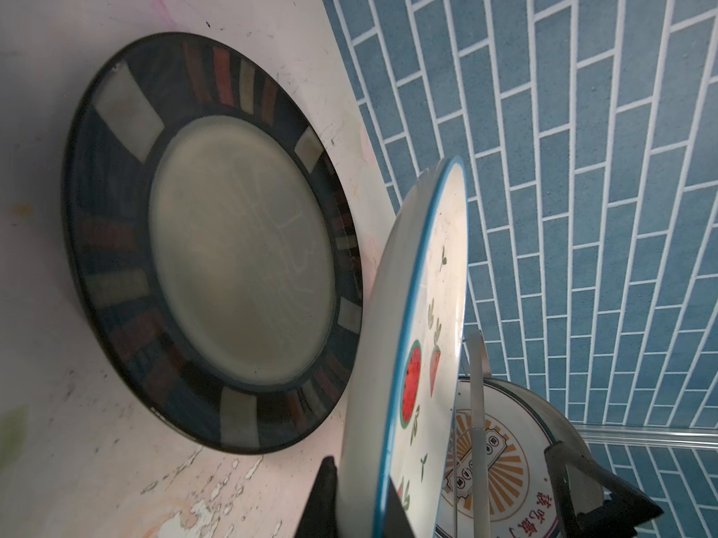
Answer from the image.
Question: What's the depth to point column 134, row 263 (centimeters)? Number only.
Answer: 12.3

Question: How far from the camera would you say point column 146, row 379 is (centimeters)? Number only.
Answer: 11.1

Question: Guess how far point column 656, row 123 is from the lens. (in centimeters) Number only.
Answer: 39.9

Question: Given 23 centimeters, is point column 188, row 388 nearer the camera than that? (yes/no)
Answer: yes

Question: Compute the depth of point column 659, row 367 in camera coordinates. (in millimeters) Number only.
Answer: 626

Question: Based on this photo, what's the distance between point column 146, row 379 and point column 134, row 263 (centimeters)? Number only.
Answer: 4.5

